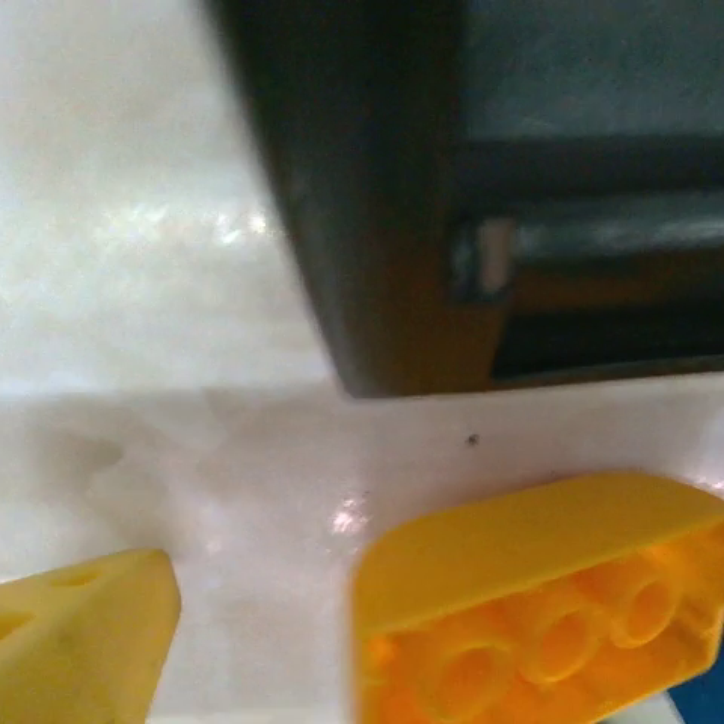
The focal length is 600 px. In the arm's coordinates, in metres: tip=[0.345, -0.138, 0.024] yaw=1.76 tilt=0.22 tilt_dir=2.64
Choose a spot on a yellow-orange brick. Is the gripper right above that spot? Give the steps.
Yellow-orange brick: at (542, 596)
Where the gripper would land: (453, 583)
Offset right in the picture ≈ 0.010 m
Offset up in the picture ≈ 0.006 m (measured parallel to the ground, though from here the point appears below the landing spot)
Picture right, in the arm's axes = (cos(yaw), sin(yaw)) = (cos(1.76), sin(1.76)) = (-0.188, 0.982)
Picture up, in the arm's axes = (-sin(yaw), cos(yaw)) = (-0.982, -0.188)
Move = offset right · picture right + offset up · picture up = 0.010 · (-0.188, 0.982) + 0.006 · (-0.982, -0.188) = (-0.008, 0.009) m
New position = tip + move = (0.345, -0.138) + (-0.008, 0.009) = (0.337, -0.129) m
Length of the move = √((-0.008)² + 0.009²) = 0.012 m
Lined up (within 0.02 m)? 0.012 < 0.02, so yes
